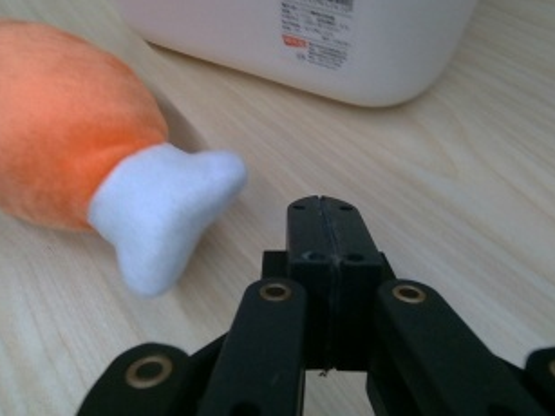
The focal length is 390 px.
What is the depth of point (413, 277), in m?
0.141
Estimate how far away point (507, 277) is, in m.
0.140
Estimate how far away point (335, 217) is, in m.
0.093
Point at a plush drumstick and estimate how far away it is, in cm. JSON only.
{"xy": [33, 132], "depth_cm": 11.9}
